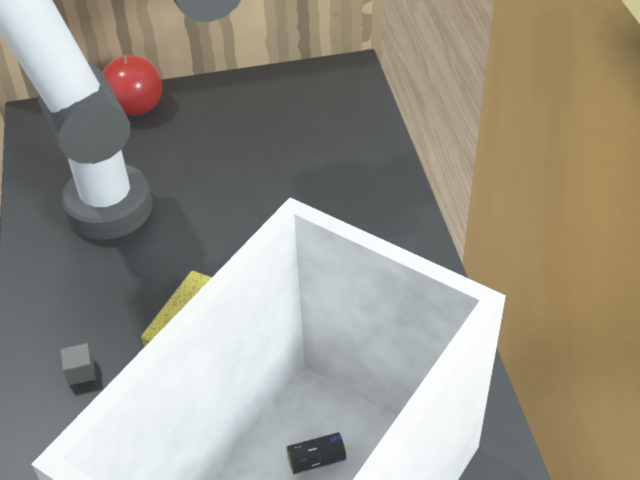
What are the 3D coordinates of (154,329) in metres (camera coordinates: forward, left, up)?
(0.947, 0.166, -0.090)

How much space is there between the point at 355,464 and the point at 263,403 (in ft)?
0.34

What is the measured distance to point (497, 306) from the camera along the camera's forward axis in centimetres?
71.1

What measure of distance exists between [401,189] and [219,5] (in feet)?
1.03

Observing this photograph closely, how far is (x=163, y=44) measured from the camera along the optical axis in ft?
4.06

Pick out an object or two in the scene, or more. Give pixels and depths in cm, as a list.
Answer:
- block (78,364): 92.3 cm

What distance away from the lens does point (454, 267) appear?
3.380 feet

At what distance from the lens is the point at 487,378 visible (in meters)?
0.79

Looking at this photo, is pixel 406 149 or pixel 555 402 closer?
pixel 406 149

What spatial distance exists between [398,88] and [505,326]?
4.054ft

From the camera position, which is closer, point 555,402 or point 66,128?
point 66,128

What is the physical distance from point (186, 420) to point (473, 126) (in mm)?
1859

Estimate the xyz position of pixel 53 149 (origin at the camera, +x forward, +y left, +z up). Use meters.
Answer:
(1.183, 0.334, 0.113)

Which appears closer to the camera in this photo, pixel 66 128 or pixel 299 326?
pixel 299 326

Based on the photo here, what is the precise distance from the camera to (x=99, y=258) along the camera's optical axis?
3.460ft

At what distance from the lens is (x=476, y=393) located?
772 mm

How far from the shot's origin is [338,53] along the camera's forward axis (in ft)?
4.27

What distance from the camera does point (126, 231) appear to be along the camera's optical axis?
1070mm
